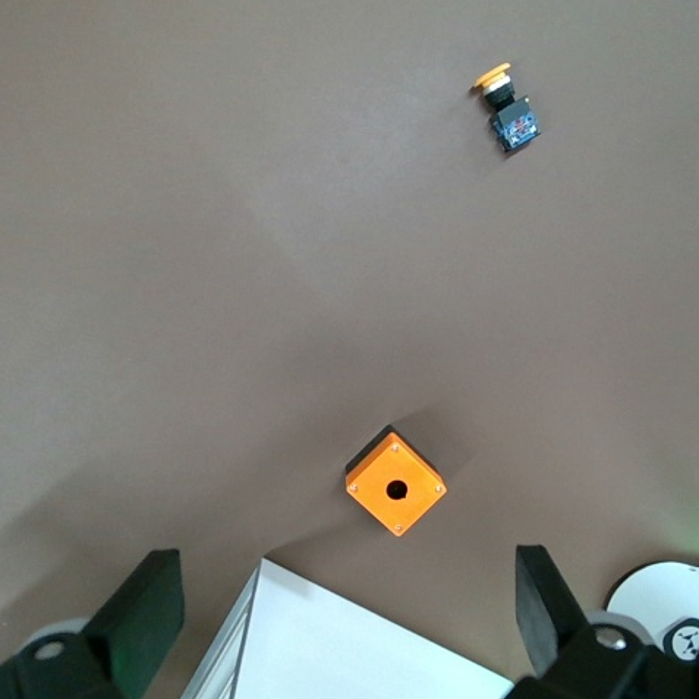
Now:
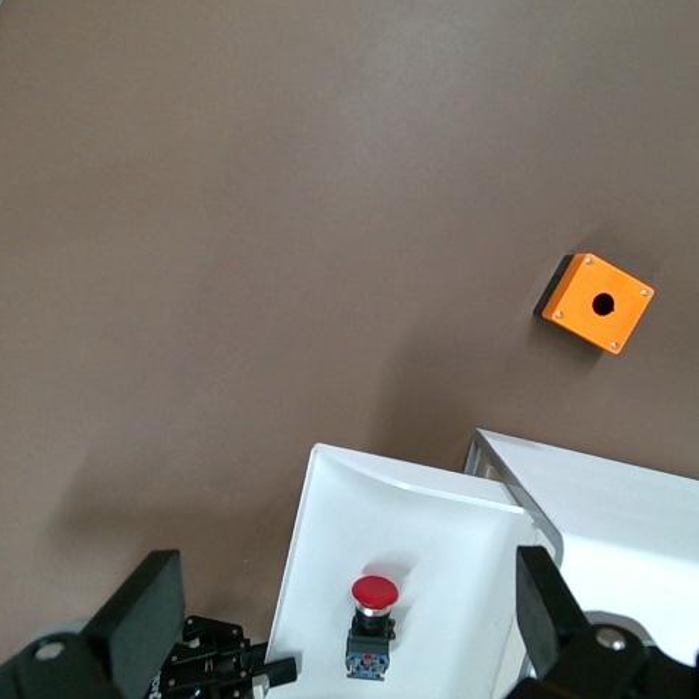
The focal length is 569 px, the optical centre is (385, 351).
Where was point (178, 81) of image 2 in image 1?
[58, 156]
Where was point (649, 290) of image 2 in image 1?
[443, 488]
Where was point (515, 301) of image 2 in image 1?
[330, 452]
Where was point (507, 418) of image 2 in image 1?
[296, 554]
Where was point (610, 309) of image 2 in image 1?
[402, 496]
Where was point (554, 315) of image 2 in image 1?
[349, 488]
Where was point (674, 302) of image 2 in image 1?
[477, 492]
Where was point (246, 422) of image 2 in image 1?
[41, 493]
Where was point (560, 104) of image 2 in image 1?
[421, 289]
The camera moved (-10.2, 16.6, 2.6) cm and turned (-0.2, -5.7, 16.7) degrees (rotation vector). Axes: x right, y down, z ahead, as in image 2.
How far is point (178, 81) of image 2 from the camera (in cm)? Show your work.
Same point in image 1: (58, 156)
Lens distortion: small
With the camera's turn undone = (58, 156) rotated by (0.2, 5.7, -16.7) degrees = (89, 253)
Parallax in y = 253 - 81 = 172 px
Pixels from centre = 253 - 351 = -98 px
Depth = (focal length · move down - pixels from centre · move ahead) / parallax = (569 · 16.6 - (-98) · 2.6) / 172 = (9445.4 - (-254.8)) / 172 = 9700.2 / 172 = 56.4 cm
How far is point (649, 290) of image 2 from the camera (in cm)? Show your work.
Same point in image 1: (443, 488)
Lens distortion: small
With the camera's turn undone = (443, 488) rotated by (0.2, 5.7, -16.7) degrees = (538, 457)
Parallax in y = 457 - 290 = 167 px
Pixels from centre = 457 - 351 = 106 px
Depth = (focal length · move down - pixels from centre · move ahead) / parallax = (569 · 16.6 - 106 · 2.6) / 167 = (9445.4 - 275.6) / 167 = 9169.8 / 167 = 54.9 cm
